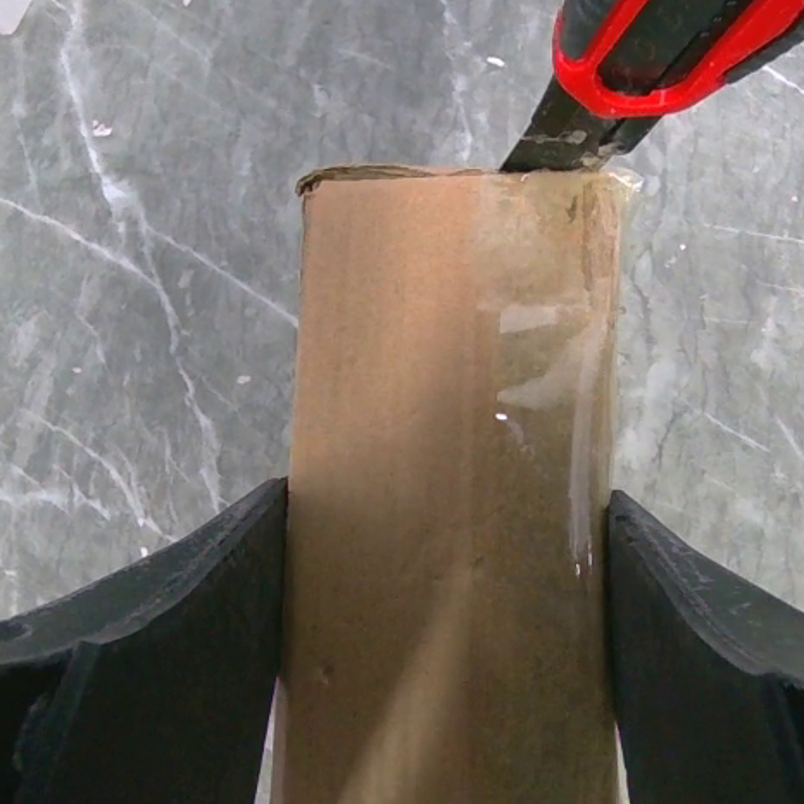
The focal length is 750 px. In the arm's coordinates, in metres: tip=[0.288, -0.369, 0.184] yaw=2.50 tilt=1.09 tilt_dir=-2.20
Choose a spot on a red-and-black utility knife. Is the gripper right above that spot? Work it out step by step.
Red-and-black utility knife: pixel (653, 50)
Spot straight below the gripper: (450, 501)
Gap right in the picture: about 0.034 m
Gap up in the picture: about 0.064 m
Picture right, in the arm's axes = (cos(yaw), sin(yaw)) = (cos(2.50), sin(2.50)) = (-0.801, 0.598)
Picture up, in the arm's axes = (-sin(yaw), cos(yaw)) = (-0.598, -0.801)
Move = gap right * picture right + gap up * picture up = 0.034 * (-0.801, 0.598) + 0.064 * (-0.598, -0.801) = (-0.066, -0.031) m
Goal = tip + move = (0.288, -0.369) + (-0.066, -0.031) = (0.222, -0.400) m
Length of the move = sqrt((-0.066)^2 + (-0.031)^2) = 0.073 m
Lined up (within 0.02 m)? 0.073 >= 0.02, so no
